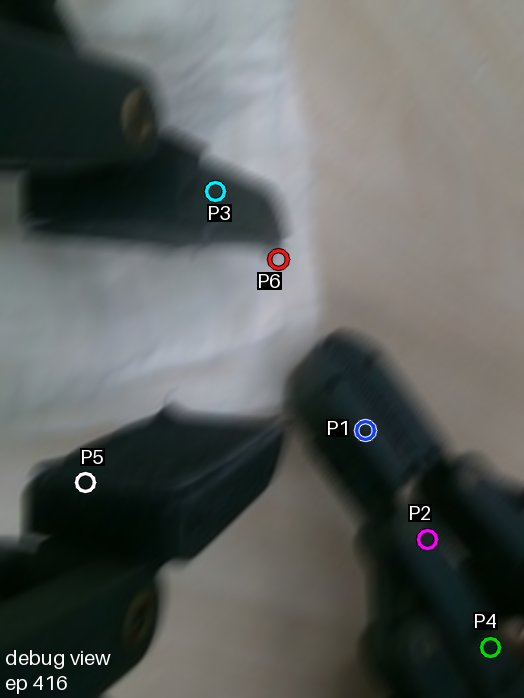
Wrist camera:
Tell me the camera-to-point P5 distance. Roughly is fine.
79 mm
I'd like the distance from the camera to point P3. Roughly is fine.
79 mm
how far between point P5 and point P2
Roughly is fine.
85 mm
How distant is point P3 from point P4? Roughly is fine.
111 mm
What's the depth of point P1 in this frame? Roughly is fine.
142 mm
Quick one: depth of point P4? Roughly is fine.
129 mm
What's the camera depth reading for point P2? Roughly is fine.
135 mm
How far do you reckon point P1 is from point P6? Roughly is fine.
47 mm
